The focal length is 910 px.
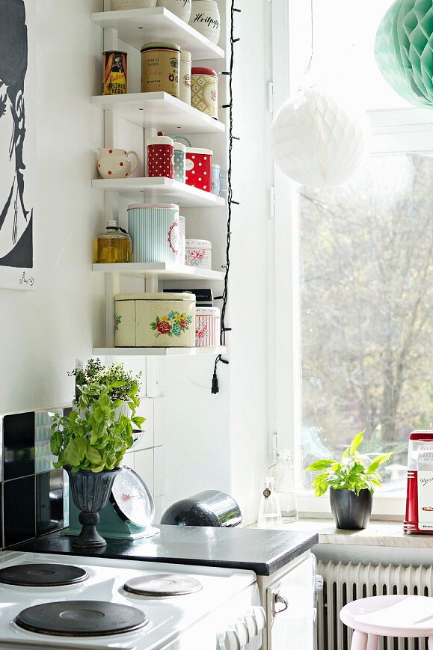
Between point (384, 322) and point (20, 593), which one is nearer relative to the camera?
point (20, 593)

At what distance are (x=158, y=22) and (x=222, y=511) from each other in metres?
1.26

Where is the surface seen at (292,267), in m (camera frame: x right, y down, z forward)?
(0.27, -0.20, 3.23)

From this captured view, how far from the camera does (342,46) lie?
3.21m

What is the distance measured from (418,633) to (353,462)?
70 centimetres

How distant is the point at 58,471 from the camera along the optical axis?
2.14 m

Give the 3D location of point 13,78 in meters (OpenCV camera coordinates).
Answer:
(-0.43, -0.52, 1.95)

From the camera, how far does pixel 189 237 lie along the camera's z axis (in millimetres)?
2709

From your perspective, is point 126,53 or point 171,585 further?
point 126,53

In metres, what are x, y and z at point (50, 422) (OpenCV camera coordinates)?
(-0.38, 0.22, 2.09)

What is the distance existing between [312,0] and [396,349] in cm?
124

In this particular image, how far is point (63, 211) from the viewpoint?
2.17 m

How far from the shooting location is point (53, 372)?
212cm

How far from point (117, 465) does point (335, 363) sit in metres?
1.35

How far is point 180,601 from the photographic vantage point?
5.22ft

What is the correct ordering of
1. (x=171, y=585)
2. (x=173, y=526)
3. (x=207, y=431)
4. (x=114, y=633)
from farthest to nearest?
(x=207, y=431)
(x=173, y=526)
(x=171, y=585)
(x=114, y=633)

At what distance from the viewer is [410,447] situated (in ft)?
9.44

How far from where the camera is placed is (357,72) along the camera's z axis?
3.20 m

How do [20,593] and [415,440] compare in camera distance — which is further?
[415,440]

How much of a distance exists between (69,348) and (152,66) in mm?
745

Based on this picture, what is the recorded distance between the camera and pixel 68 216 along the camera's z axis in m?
2.19

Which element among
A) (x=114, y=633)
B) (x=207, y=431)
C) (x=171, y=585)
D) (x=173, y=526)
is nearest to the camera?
(x=114, y=633)

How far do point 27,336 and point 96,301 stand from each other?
0.34 metres
